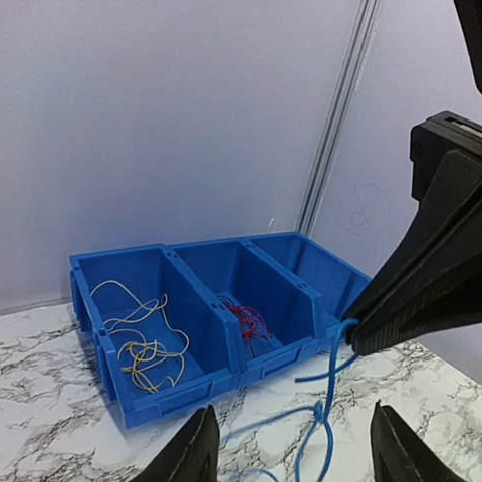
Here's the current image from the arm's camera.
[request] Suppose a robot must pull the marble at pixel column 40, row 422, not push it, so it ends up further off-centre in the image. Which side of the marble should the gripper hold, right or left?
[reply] left
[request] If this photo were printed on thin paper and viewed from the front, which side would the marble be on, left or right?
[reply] left
